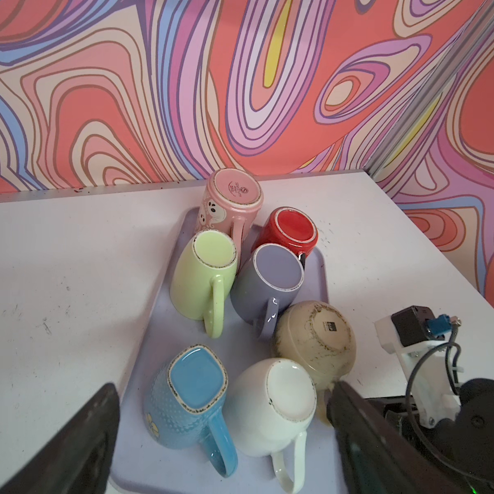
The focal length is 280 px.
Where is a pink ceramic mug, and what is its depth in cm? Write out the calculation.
Location: (232, 203)
Edges: (202, 202), (253, 220)
Apparent span = sqrt((253 - 202)^2 + (220 - 202)^2) = 54 px
Real span ≈ 7.5 cm
Depth = focal length * real span / apparent span = 280 * 7.5 / 54 = 38.9 cm
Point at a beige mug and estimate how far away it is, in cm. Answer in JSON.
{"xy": [314, 336], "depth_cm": 32.1}
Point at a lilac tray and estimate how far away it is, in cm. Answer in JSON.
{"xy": [150, 469], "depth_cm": 27.9}
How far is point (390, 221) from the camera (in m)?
0.678
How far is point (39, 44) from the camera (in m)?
0.344
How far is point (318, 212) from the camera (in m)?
0.620
